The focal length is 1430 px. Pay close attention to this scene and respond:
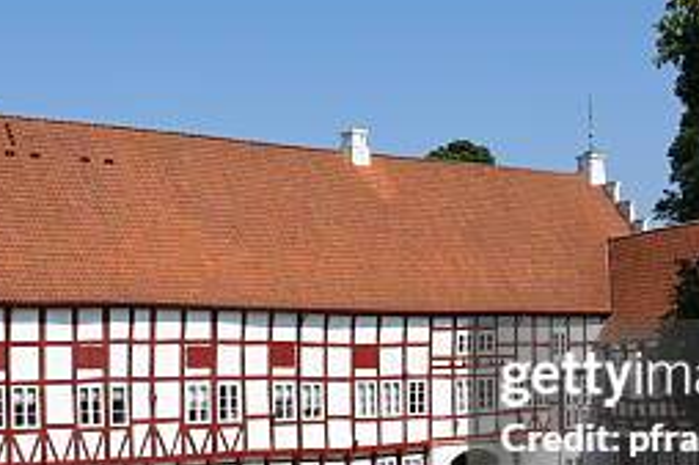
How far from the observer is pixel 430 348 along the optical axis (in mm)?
42363

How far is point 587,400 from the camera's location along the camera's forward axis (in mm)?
45822

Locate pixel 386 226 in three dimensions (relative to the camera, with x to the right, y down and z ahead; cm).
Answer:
(113, -17, 4373)

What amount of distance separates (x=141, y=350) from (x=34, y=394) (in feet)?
10.1

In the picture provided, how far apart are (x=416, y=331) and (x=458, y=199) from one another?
6.34m

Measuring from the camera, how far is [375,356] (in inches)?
1622

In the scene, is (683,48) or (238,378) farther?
(238,378)

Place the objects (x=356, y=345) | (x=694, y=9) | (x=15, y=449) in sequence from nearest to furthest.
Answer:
(x=694, y=9)
(x=15, y=449)
(x=356, y=345)

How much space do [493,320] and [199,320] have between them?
34.0 feet

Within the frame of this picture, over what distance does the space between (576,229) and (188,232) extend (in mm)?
15310

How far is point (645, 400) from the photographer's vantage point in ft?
146

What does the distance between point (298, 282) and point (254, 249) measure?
5.13 ft

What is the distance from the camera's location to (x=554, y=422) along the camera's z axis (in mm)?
44864

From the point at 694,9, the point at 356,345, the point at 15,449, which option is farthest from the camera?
the point at 356,345

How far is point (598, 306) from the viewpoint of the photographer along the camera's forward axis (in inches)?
1810

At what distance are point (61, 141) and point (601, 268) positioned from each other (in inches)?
730

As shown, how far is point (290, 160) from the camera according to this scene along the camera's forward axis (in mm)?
44039

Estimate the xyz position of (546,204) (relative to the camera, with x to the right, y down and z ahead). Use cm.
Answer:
(670, -94, 4885)

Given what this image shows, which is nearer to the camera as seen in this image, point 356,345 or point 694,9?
point 694,9

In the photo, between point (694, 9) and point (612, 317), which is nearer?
point (694, 9)

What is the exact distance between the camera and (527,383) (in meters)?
44.6

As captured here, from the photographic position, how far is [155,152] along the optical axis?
4111 cm

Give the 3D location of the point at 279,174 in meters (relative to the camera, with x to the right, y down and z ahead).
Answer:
(-2.14, -1.76, 43.32)
